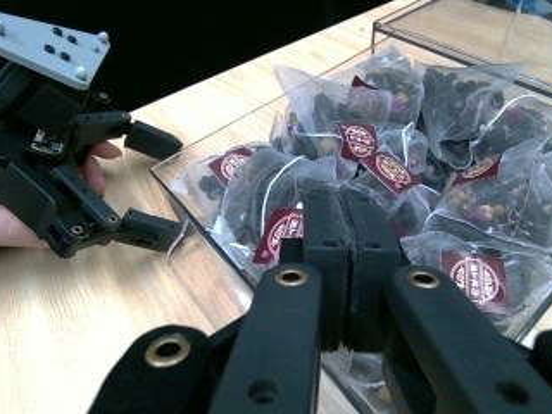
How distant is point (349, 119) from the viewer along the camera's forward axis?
16.8cm

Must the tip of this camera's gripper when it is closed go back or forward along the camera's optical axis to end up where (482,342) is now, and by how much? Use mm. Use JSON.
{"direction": "back", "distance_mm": 57}

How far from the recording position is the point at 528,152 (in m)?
0.13

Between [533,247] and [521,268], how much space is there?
12 millimetres

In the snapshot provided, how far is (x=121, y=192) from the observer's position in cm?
31.6

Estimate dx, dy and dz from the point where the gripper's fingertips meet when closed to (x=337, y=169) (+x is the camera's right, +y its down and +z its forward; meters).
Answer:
(0.006, -0.021, 0.033)

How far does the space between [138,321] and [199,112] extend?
0.22 meters

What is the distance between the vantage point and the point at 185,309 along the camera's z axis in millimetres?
236

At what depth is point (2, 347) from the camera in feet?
0.77

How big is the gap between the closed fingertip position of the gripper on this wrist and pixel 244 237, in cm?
4.3

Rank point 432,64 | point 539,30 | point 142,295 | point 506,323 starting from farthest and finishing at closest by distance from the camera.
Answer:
point 539,30 → point 142,295 → point 432,64 → point 506,323

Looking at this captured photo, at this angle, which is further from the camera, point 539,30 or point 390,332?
point 539,30

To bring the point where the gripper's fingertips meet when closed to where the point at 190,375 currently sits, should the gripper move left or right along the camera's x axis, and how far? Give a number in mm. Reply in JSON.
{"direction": "left", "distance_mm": 30}

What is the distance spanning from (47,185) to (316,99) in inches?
6.10

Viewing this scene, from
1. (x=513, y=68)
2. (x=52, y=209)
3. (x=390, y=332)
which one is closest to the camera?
(x=390, y=332)

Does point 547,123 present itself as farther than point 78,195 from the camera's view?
No

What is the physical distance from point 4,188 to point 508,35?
40.3cm

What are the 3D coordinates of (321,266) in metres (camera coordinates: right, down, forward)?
(0.010, 0.013, 0.081)

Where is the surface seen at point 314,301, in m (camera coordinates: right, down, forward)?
(0.007, 0.017, 0.067)

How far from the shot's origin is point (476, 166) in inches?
5.53

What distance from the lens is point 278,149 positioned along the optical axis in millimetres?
172

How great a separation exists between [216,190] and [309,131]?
0.05 m

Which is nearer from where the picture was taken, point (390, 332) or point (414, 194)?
point (390, 332)

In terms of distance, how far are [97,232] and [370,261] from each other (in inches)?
7.39

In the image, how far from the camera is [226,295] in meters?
0.24

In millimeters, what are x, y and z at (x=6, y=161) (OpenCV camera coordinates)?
(-143, -24, 209)

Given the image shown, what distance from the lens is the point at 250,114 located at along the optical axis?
0.37 metres
